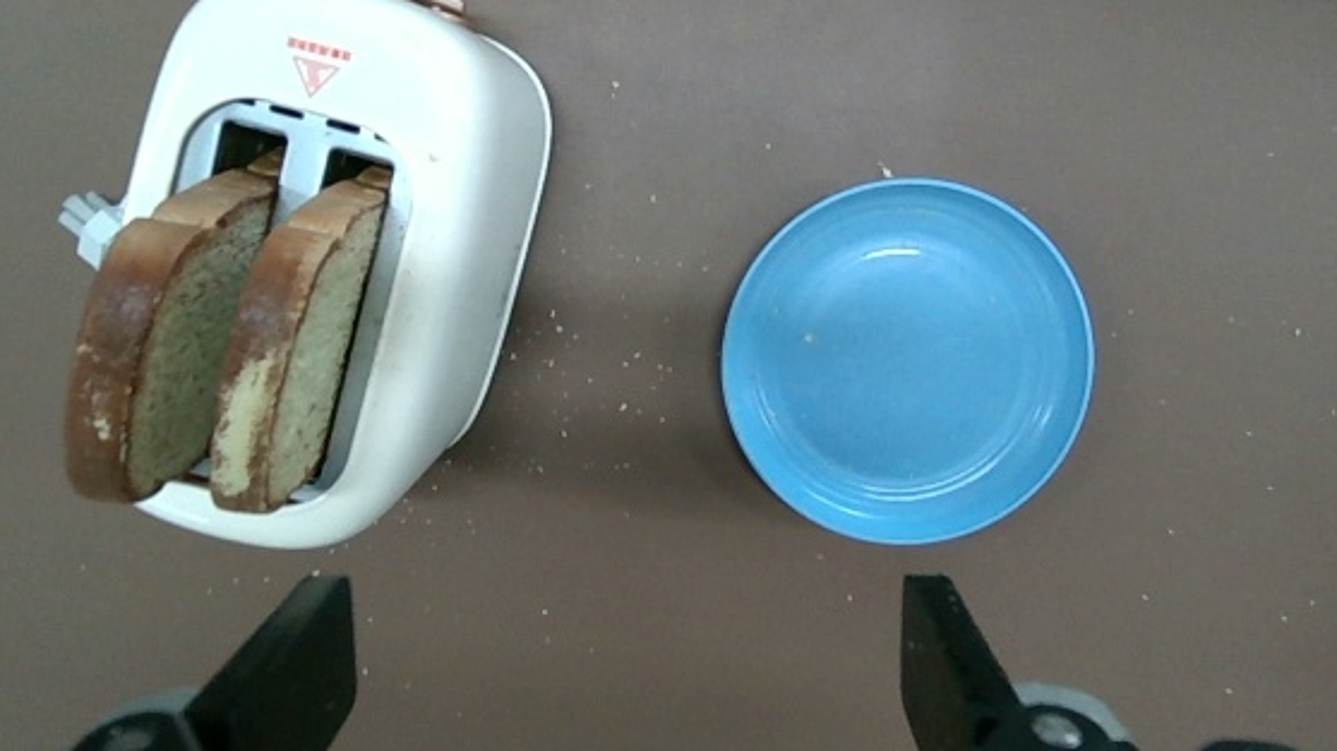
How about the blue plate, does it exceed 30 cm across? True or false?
false
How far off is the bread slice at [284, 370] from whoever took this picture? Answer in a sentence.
The photo places the bread slice at [284, 370] at a depth of 27.7 cm.
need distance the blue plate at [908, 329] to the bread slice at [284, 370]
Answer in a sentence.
The blue plate at [908, 329] and the bread slice at [284, 370] are 33.4 cm apart.
